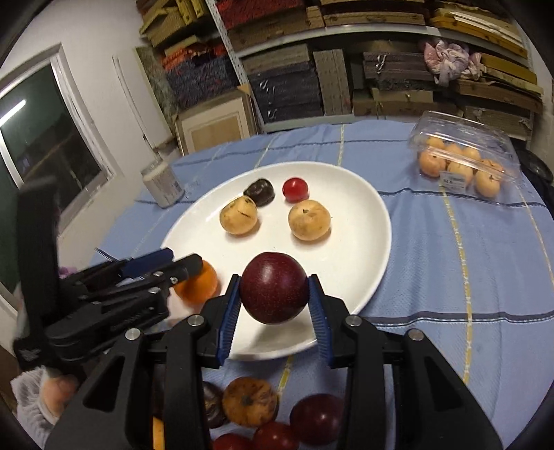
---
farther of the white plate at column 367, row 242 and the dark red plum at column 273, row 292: the white plate
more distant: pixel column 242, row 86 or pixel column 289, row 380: pixel column 242, row 86
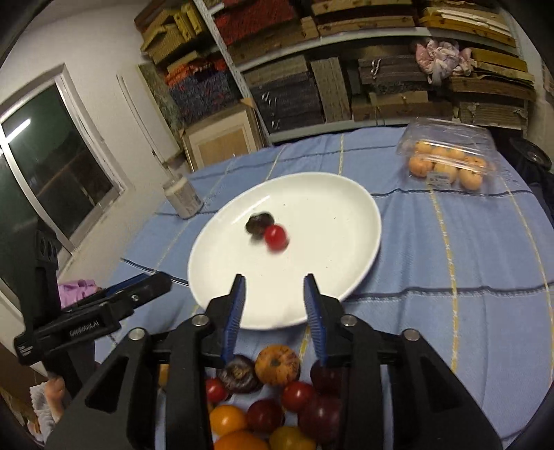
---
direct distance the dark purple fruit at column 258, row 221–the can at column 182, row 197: 23 cm
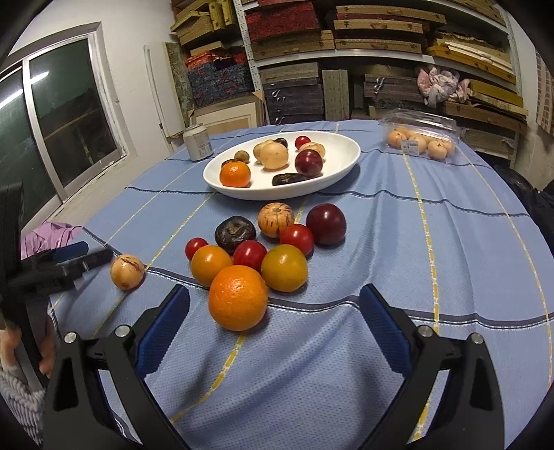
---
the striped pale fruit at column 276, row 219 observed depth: 21 cm
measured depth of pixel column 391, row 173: 29 cm
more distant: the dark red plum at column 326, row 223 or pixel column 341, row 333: the dark red plum at column 326, row 223
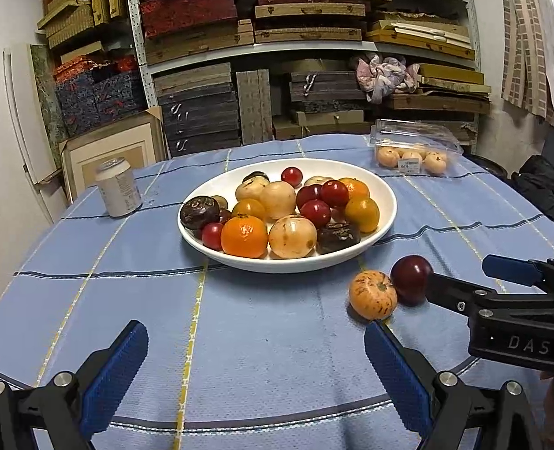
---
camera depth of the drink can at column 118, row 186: 38 cm
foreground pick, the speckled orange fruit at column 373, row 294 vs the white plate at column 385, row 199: the speckled orange fruit
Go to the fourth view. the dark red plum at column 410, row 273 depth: 20 cm
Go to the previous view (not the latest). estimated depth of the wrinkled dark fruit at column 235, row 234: 21 cm
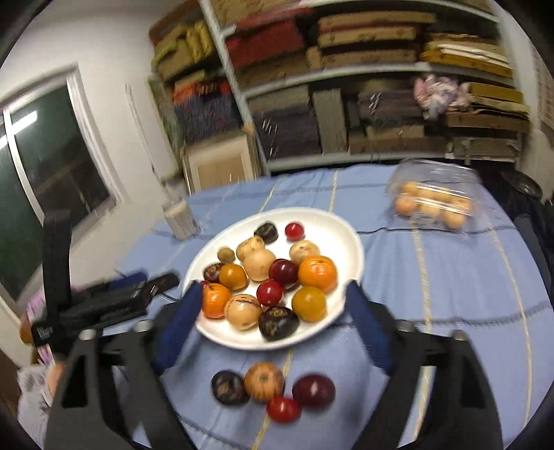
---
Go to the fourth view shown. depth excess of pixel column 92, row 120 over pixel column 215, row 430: 107 cm
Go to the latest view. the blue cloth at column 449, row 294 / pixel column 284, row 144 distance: 127 cm
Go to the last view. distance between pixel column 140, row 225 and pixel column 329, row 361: 148 cm
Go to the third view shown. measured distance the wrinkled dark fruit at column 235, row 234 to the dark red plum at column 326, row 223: 9 cm
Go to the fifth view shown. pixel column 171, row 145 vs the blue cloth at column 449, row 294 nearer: the blue cloth at column 449, row 294
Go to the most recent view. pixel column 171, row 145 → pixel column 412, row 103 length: 168 cm
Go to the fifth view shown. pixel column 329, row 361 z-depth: 18 cm
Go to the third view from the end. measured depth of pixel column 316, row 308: 16 cm
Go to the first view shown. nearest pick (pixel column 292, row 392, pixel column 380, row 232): pixel column 292, row 392
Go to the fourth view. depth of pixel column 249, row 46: 109 cm
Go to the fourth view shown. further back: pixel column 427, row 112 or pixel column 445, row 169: pixel column 427, row 112
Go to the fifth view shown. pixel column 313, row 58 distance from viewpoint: 87 cm
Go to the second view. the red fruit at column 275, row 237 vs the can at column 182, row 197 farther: the can
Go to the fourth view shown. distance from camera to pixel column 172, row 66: 110 cm
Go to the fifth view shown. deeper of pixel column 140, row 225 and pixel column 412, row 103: pixel column 140, row 225
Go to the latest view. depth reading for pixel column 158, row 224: 59 cm
